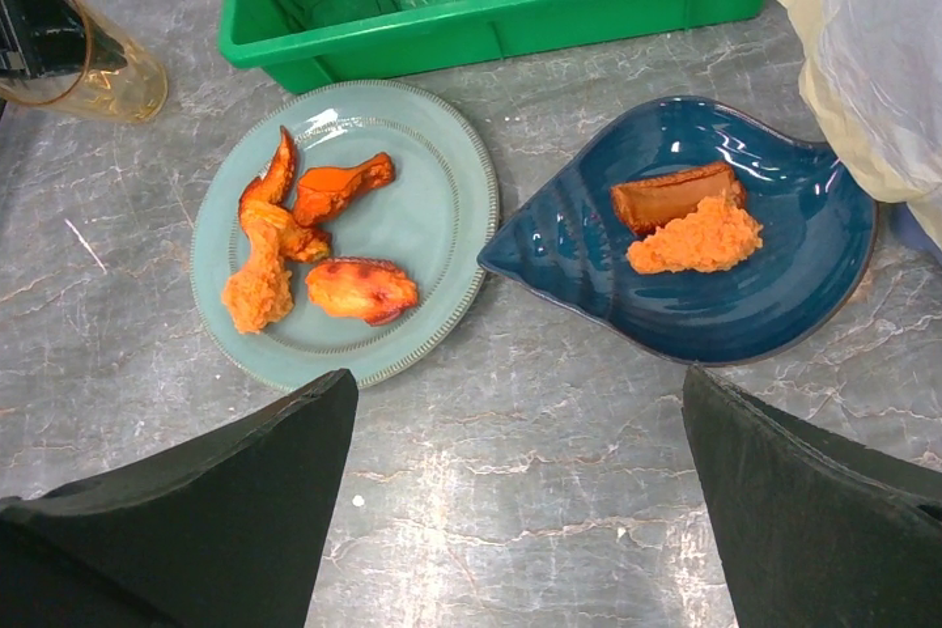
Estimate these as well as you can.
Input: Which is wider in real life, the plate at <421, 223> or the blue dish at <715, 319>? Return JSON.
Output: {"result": "plate"}
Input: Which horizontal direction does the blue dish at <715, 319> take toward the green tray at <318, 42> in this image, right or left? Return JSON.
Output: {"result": "left"}
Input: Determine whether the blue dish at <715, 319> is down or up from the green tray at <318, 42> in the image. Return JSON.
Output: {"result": "down"}
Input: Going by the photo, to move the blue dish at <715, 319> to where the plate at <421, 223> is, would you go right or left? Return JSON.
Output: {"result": "left"}
